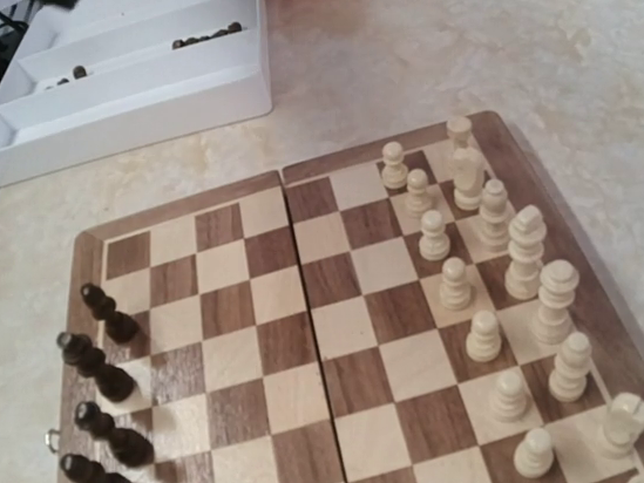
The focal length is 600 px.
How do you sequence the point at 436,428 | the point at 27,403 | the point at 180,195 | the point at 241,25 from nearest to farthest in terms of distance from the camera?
the point at 436,428, the point at 27,403, the point at 180,195, the point at 241,25

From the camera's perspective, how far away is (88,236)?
1.250ft

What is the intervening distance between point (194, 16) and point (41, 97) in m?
0.162

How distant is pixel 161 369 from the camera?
0.303 metres

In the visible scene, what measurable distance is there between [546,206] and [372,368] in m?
0.132

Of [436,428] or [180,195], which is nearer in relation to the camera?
[436,428]

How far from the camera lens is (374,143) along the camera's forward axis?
1.231 ft

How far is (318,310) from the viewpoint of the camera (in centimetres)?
30.6

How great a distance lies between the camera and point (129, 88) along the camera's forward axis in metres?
0.510

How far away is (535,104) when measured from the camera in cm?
40.4

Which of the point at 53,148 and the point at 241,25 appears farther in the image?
the point at 241,25

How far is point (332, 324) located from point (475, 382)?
3.02 inches

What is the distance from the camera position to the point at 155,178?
44.0cm

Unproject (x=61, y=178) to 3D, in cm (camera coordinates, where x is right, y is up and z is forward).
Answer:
(-21.5, 5.1, 47.0)

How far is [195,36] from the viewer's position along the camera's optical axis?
1.841ft

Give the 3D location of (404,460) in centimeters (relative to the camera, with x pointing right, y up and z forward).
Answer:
(3.5, -9.4, 24.7)

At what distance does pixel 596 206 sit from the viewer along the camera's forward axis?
0.338 metres

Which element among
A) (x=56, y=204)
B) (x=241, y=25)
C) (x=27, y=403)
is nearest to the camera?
(x=27, y=403)

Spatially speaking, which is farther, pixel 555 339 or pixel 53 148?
pixel 53 148

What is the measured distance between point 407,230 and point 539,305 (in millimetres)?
83

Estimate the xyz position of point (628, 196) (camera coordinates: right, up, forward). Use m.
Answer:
(0.185, 0.027, 0.338)

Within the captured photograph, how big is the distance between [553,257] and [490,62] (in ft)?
0.688
